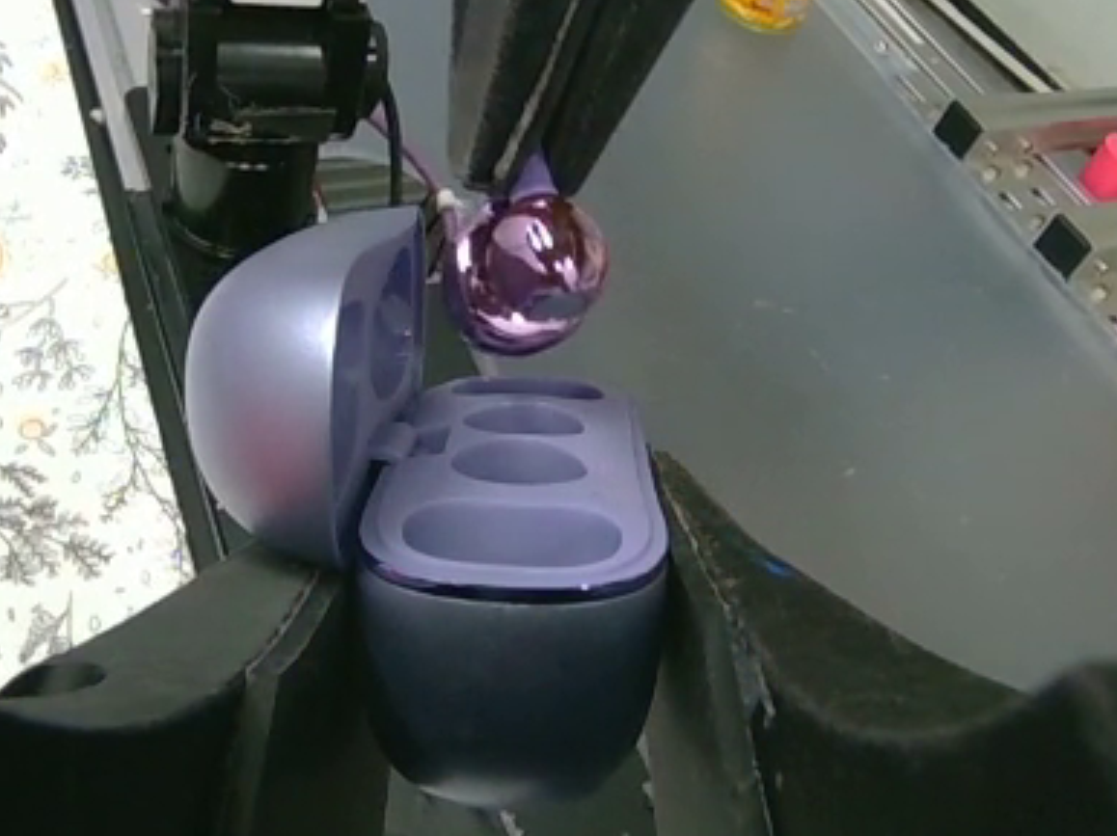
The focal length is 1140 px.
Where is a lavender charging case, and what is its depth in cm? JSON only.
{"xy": [484, 507], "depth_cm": 10.1}
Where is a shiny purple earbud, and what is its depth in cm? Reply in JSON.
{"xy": [525, 267], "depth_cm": 11.9}
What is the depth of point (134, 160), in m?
0.54
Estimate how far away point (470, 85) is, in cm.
12.1
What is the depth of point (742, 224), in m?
0.63
